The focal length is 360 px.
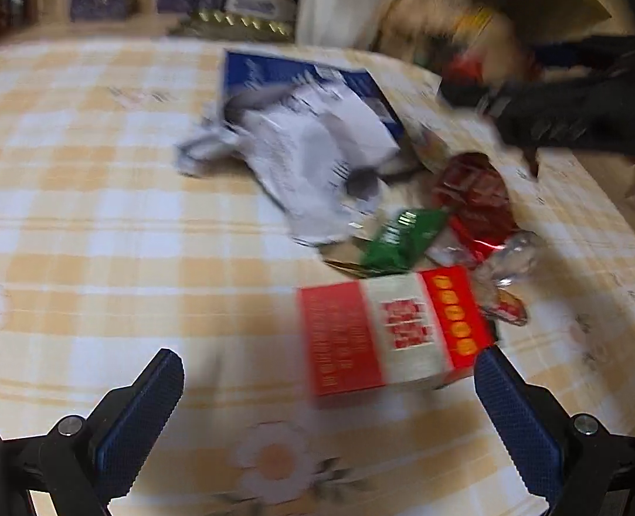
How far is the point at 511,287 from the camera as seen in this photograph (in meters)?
0.264

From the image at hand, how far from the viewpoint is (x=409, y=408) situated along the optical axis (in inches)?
6.88

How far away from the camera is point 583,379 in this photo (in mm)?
223

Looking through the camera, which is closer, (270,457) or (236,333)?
(270,457)

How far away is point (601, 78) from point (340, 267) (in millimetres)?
173

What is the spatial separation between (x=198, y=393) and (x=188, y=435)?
2.1 cm

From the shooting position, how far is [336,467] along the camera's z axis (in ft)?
0.477

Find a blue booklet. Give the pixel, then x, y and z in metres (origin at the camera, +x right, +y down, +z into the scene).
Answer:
[270,74], at (-0.041, -0.158, 0.281)

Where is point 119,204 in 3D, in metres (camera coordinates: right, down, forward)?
(-0.125, -0.033, 0.201)

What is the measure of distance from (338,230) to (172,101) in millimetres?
204

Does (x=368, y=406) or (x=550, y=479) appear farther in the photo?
(x=368, y=406)

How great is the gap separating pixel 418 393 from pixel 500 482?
0.252 ft

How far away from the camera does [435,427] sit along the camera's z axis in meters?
0.170

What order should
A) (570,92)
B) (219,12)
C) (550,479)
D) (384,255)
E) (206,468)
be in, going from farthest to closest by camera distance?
(219,12) → (384,255) → (206,468) → (570,92) → (550,479)

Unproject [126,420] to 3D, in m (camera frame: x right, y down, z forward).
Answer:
(-0.045, 0.039, 0.071)

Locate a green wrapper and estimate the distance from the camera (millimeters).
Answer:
(399, 238), 183 millimeters

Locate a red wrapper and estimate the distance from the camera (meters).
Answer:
(475,191), 0.252 meters

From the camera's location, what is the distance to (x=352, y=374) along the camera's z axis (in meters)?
0.149

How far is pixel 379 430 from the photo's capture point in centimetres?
16.2

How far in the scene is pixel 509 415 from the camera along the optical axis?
0.079 metres

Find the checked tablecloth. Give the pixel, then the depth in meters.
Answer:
[36,220], 0.172 meters
